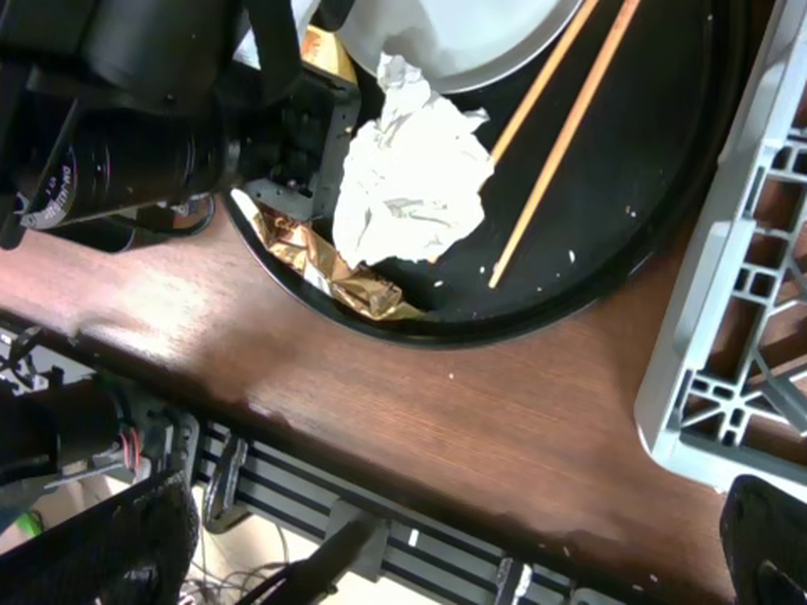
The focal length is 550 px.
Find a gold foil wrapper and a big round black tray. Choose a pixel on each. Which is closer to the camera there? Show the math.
Gold foil wrapper: pixel (357, 286), depth ~ 36.0 cm
Big round black tray: pixel (641, 160), depth ~ 32.4 cm
Comparison: 32.4 < 36.0
Answer: big round black tray
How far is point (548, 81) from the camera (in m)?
0.34
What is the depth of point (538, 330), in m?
0.33
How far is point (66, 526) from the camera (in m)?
0.07
